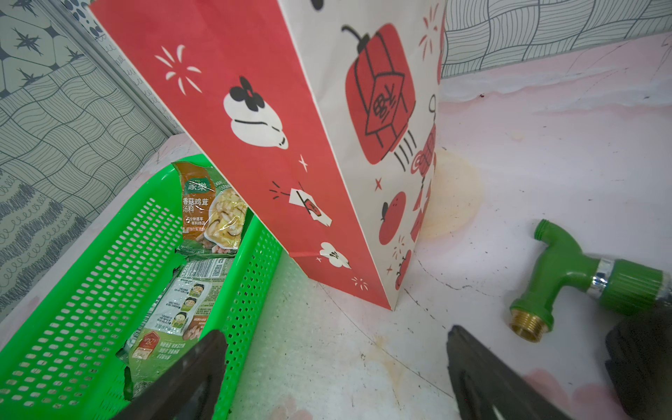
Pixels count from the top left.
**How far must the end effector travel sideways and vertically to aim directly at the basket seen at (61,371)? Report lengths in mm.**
Left 308 mm, down 187 mm.

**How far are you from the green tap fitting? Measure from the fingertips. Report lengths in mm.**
218 mm.

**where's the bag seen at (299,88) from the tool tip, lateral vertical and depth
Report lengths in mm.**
Left 14 mm, up 85 mm, forward 38 mm.

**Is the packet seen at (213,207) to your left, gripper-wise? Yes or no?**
Yes.

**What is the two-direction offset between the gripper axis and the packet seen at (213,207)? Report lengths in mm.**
Left 195 mm, down 84 mm.

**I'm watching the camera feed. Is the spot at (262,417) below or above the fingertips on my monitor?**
Below.

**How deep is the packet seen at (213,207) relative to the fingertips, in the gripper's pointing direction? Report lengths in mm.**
273 mm.

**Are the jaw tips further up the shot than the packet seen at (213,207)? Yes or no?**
No.

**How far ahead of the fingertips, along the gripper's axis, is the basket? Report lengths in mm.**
94 mm.

